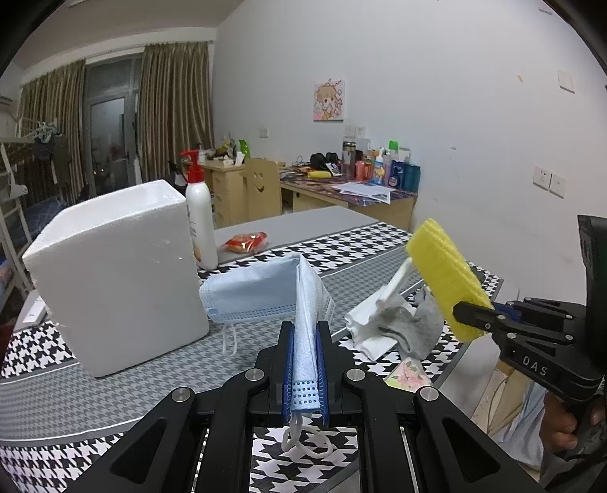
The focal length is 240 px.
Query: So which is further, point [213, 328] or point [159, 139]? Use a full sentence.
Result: When point [213, 328] and point [159, 139] are compared by camera distance, the farther is point [159, 139].
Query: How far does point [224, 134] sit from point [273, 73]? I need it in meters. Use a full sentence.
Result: As the crow flies, point [273, 73] to point [224, 134] is 1.39 metres.
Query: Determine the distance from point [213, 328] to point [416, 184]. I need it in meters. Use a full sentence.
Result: The real-world distance between point [213, 328] and point [416, 184] is approximately 1.20 metres.
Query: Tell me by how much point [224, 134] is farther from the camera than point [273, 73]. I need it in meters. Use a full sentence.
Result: How much farther point [224, 134] is than point [273, 73] from the camera: 1.13 metres.
